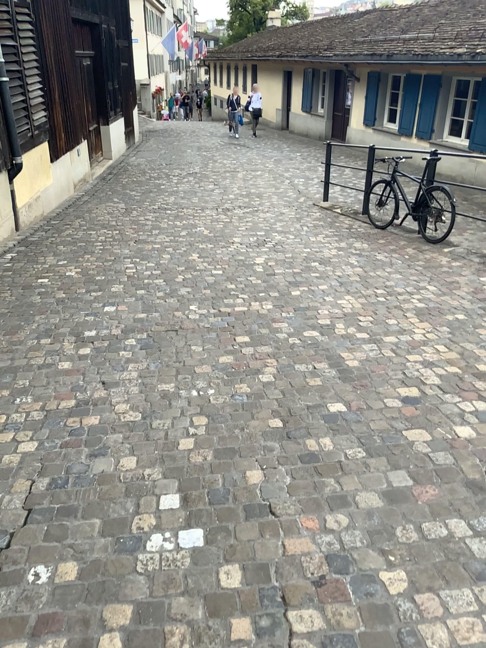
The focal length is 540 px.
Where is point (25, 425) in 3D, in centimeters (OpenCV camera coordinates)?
(-108, 54, 268)

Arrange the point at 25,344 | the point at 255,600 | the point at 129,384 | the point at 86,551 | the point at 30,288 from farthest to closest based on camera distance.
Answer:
the point at 30,288, the point at 25,344, the point at 129,384, the point at 86,551, the point at 255,600

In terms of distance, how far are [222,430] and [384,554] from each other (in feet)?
3.28

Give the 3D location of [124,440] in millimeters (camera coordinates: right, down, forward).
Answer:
(-555, 582, 2531)

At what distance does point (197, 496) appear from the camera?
214 centimetres

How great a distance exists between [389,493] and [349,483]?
162 mm

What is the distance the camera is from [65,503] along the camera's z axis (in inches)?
82.8

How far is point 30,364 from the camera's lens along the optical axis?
131 inches

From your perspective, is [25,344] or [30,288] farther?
[30,288]

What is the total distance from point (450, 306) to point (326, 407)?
1.87m

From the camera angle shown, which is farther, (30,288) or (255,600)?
(30,288)

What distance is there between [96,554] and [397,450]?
1333mm

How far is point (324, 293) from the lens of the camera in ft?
14.5

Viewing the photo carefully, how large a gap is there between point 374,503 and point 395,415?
2.34 feet

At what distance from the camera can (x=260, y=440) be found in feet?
8.22

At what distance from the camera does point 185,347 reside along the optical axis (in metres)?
3.55

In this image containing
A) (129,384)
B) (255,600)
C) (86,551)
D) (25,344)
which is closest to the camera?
(255,600)

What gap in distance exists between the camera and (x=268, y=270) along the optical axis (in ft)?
16.2

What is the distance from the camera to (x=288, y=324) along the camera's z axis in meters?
3.87

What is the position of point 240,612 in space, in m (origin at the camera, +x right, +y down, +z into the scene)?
(0.00, 0.89, 1.62)

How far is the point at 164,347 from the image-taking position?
356 cm

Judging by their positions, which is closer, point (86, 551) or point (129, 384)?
point (86, 551)

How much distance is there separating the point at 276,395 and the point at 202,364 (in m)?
0.59
